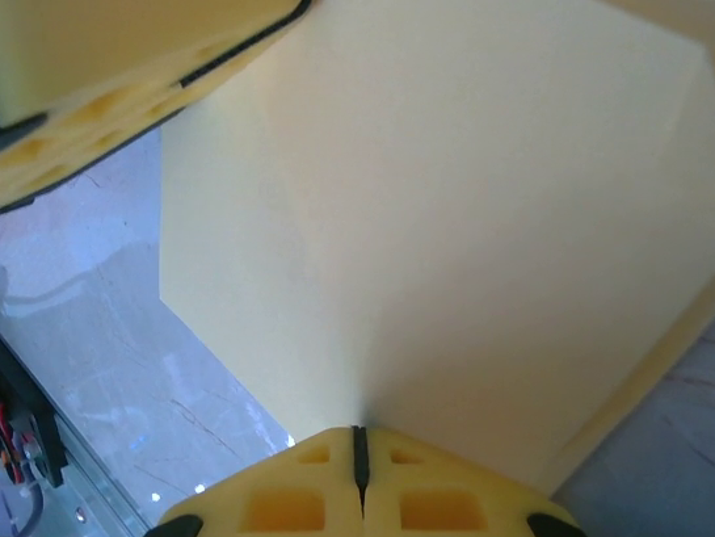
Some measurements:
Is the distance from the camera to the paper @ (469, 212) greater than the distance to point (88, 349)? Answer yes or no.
No
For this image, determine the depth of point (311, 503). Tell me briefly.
Approximately 7.0 centimetres.
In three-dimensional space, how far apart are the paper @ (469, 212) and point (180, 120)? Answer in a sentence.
That's roughly 6.6 centimetres.
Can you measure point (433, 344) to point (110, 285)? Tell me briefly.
Straight line: 12.2 centimetres.
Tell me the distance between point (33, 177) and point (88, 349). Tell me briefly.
About 14.5 centimetres, straight-line.
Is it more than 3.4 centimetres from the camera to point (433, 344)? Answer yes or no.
Yes
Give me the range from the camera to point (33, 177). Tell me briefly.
Roughly 7.6 centimetres.
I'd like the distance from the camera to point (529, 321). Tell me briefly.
6.4 centimetres from the camera.
